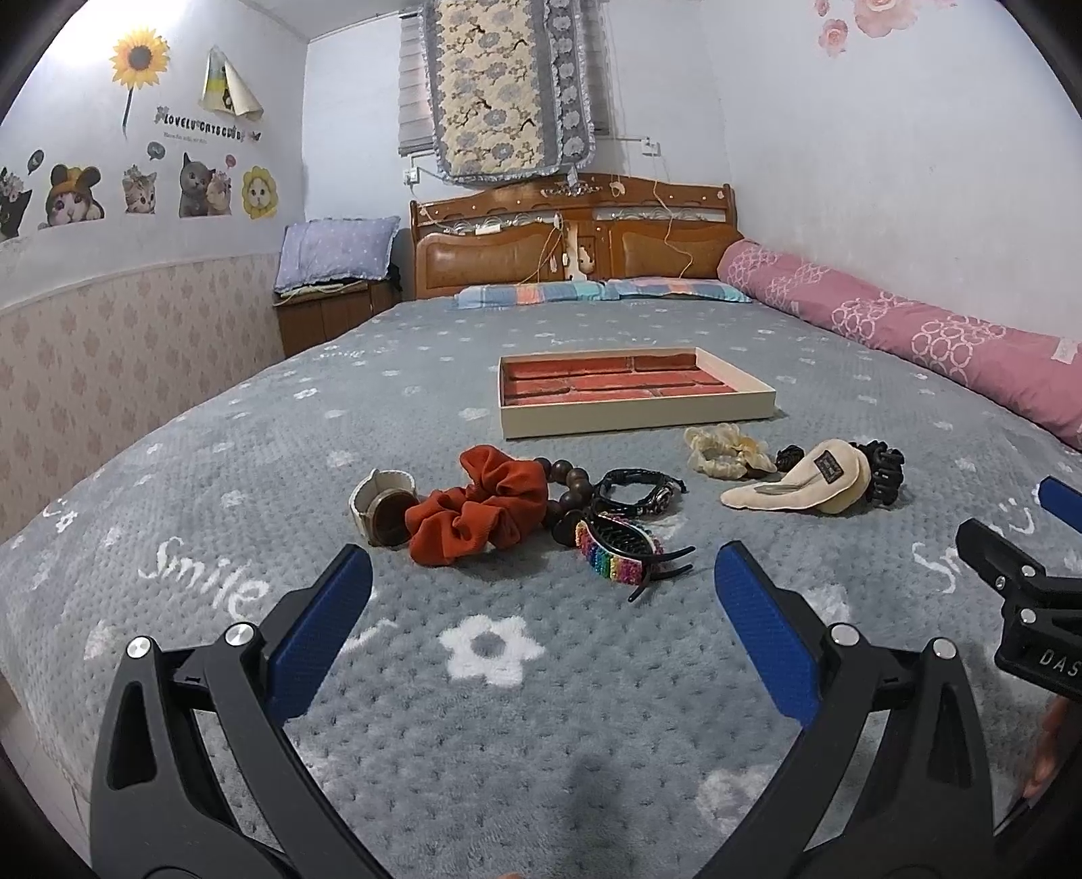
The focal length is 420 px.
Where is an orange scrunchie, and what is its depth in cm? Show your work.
Location: (501, 508)
Edge pixels: (406, 521), (546, 482)
Size in the image = √((546 − 406)² + (521 − 482)²) = 145 px
Physical size ≈ 9.5 cm
Distance = focal length × physical size / size in the image = 420 × 9.5 / 145 = 27.5 cm
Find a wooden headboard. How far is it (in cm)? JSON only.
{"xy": [494, 236], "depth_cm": 199.9}
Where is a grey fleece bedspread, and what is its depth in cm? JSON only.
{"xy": [505, 715], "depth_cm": 15.5}
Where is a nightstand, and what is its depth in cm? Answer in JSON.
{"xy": [310, 318], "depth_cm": 187.3}
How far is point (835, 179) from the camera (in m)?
1.06
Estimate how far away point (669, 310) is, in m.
1.36
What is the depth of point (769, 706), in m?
0.14
